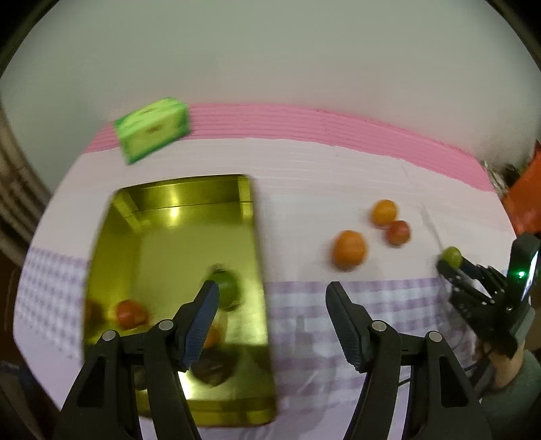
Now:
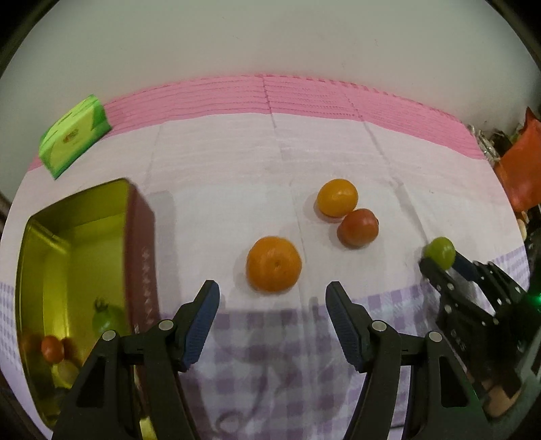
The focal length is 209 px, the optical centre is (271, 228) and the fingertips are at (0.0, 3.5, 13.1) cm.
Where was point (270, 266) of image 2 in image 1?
[353, 249]
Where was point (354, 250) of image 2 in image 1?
[394, 248]
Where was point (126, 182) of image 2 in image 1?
[246, 178]
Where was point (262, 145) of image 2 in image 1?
[327, 169]
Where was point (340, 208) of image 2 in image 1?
[386, 218]
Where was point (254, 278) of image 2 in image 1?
[337, 257]
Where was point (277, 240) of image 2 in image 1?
[354, 233]
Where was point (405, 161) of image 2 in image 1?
[429, 192]
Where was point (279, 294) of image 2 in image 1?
[349, 272]
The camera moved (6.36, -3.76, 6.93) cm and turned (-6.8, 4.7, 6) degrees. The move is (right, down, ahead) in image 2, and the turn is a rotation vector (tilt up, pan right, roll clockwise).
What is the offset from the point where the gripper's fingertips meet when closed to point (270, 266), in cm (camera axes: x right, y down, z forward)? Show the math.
Match in image 1: (353, 249)
Lens distortion: too large to triangulate
Depth by eye ~ 13.4 cm
Right of the camera = (x - centre x) * depth / focal length = (270 - 271) * 13.4 / 209 = -0.1 cm
Down from the camera = (y - centre y) * depth / focal length = (266 - 228) * 13.4 / 209 = 2.4 cm
Offset = (right, down, depth) - fingertips = (-0.1, 2.4, 13.4) - (0.0, 3.5, 13.1) = (-0.1, -1.1, 0.3) cm
Would the fingertips close on that exact spot? maybe
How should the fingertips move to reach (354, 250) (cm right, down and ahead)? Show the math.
Match in image 1: (394, 248)
Lens distortion: large, but it mostly cancels out here
Without the rotation = (394, 248) rotated by (6.8, -4.7, -6) degrees = (372, 211)
Parallax in y = 211 - 250 = -39 px
Pixels from centre = 211 - 228 = -17 px
Depth = (focal length * move down - pixels from centre * move ahead) / parallax = (209 * (-3.76) - (-17) * 6.93) / (-39) = (-785.84 - (-117.81)) / (-39) = -668.03 / (-39) = 17.1 cm
Right of the camera ~ 7.2 cm
Down from the camera ~ 1.9 cm
Offset = (right, down, depth) - fingertips = (7.2, 1.9, 17.1) - (0.0, 3.5, 13.1) = (7.2, -1.6, 4.0) cm
Would the fingertips close on that exact spot? no
